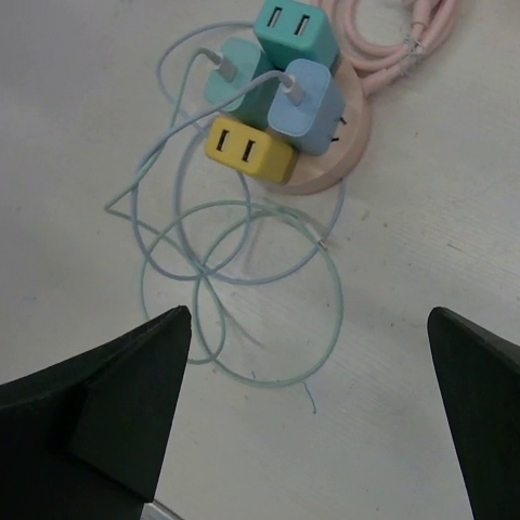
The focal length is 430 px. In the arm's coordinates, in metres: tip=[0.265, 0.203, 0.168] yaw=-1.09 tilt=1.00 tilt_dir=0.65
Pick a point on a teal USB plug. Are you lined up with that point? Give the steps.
Teal USB plug: at (294, 29)
Going straight down, the gripper lands at: (367, 314)
Gap right in the image: about -0.026 m
Gap up in the image: about 0.156 m
Image right, in the arm's axes = (cos(yaw), sin(yaw)) = (cos(-1.09), sin(-1.09)) = (0.462, -0.887)
Image up, in the arm's axes = (-sin(yaw), cos(yaw)) = (0.887, 0.462)
Move = gap right * image right + gap up * image up = -0.026 * (0.462, -0.887) + 0.156 * (0.887, 0.462) = (0.126, 0.095) m
Target = tip + move = (0.265, 0.203) + (0.126, 0.095) = (0.391, 0.298) m
Length of the move = sqrt(0.126^2 + 0.095^2) = 0.158 m
Lined up (within 0.02 m)? 0.158 >= 0.02, so no
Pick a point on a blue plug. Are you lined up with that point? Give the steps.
Blue plug: at (308, 124)
Going straight down, the gripper lands at: (367, 314)
Gap right in the image: about -0.020 m
Gap up in the image: about 0.104 m
Image right, in the arm's axes = (cos(yaw), sin(yaw)) = (cos(-1.09), sin(-1.09)) = (0.462, -0.887)
Image up, in the arm's axes = (-sin(yaw), cos(yaw)) = (0.887, 0.462)
Move = gap right * image right + gap up * image up = -0.020 * (0.462, -0.887) + 0.104 * (0.887, 0.462) = (0.083, 0.066) m
Target = tip + move = (0.265, 0.203) + (0.083, 0.066) = (0.348, 0.269) m
Length of the move = sqrt(0.083^2 + 0.066^2) = 0.106 m
Lined up (within 0.02 m)? 0.106 >= 0.02, so no
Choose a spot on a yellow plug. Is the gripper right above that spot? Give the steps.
Yellow plug: at (235, 145)
Going straight down, the gripper lands at: (367, 314)
Gap right in the image: about -0.062 m
Gap up in the image: about 0.095 m
Image right, in the arm's axes = (cos(yaw), sin(yaw)) = (cos(-1.09), sin(-1.09)) = (0.462, -0.887)
Image up, in the arm's axes = (-sin(yaw), cos(yaw)) = (0.887, 0.462)
Move = gap right * image right + gap up * image up = -0.062 * (0.462, -0.887) + 0.095 * (0.887, 0.462) = (0.056, 0.099) m
Target = tip + move = (0.265, 0.203) + (0.056, 0.099) = (0.321, 0.302) m
Length of the move = sqrt(0.056^2 + 0.099^2) = 0.114 m
Lined up (within 0.02 m)? 0.114 >= 0.02, so no
